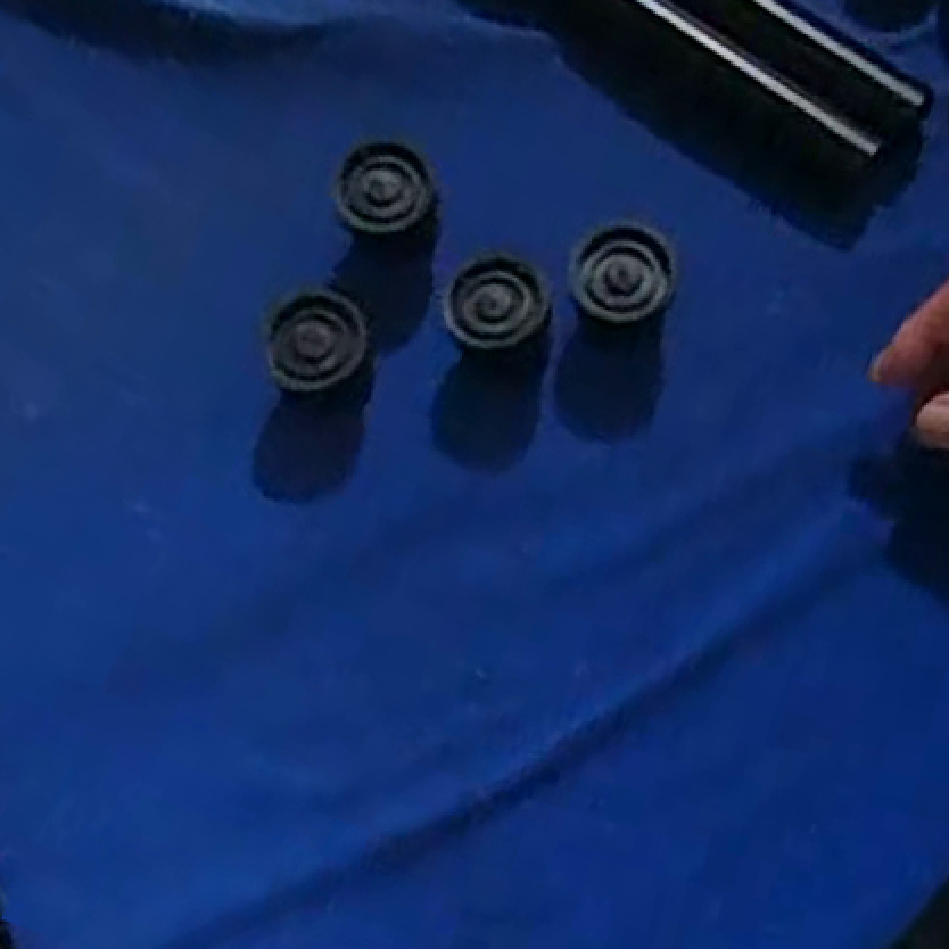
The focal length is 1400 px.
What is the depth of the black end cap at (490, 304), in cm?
46.0
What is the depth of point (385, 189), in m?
0.463
